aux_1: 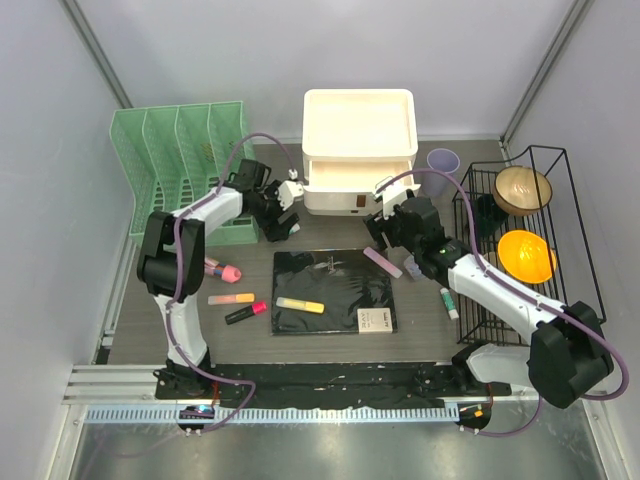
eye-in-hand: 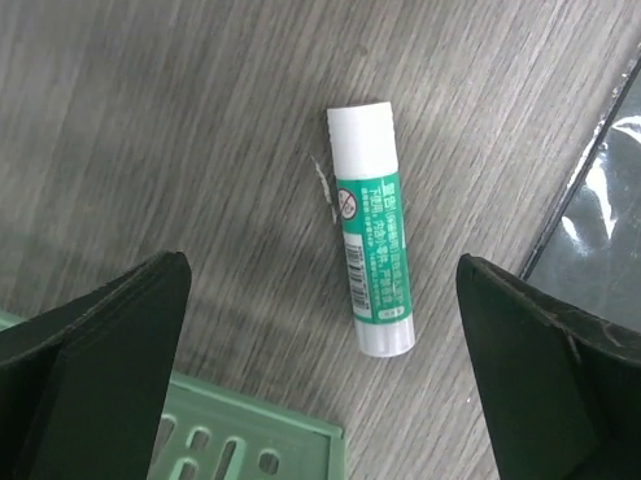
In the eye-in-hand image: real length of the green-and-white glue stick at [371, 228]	80 mm
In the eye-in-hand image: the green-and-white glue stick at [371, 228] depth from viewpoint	154 mm
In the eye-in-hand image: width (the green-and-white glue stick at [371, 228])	19 mm
